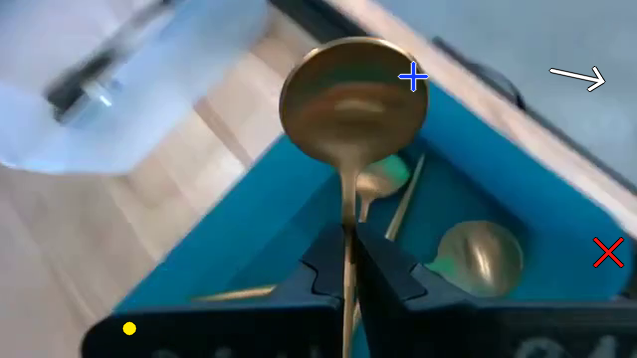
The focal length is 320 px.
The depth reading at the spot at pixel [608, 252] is 4.3 inches.
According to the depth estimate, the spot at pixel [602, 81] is 7.0 inches from the camera.
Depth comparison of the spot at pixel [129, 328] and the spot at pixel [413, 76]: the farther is the spot at pixel [413, 76].
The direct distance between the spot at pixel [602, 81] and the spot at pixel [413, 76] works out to 6.2 inches.
